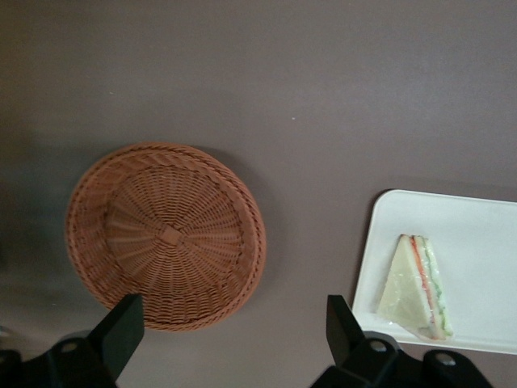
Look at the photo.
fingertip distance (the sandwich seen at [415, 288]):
40 cm
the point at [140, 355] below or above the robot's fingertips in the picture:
Below
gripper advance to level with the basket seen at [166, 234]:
32 cm
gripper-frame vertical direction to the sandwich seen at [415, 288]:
Down
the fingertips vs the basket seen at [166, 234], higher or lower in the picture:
Lower
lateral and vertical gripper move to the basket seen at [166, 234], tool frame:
Left: 13 cm, down: 6 cm
